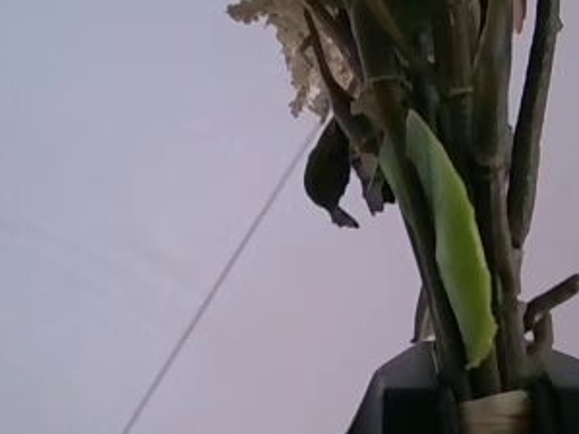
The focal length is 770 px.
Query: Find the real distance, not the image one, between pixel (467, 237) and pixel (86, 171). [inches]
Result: 19 in
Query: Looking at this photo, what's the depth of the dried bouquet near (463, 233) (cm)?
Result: 8 cm
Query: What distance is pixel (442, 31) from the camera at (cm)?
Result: 9 cm
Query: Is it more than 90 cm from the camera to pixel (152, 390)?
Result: Nope
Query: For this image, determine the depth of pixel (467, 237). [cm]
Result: 8 cm
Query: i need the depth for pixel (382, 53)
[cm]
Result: 9 cm
